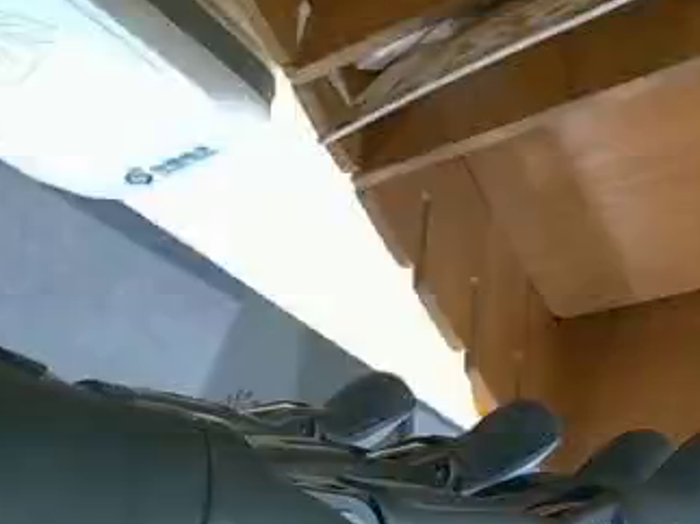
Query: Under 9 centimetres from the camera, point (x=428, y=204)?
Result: Nope
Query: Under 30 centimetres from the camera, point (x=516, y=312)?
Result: Yep
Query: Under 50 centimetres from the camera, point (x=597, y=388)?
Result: Yep
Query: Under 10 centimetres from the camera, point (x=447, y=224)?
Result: Nope
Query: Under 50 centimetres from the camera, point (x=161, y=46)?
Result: Yep
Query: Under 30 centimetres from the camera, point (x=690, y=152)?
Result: Yep
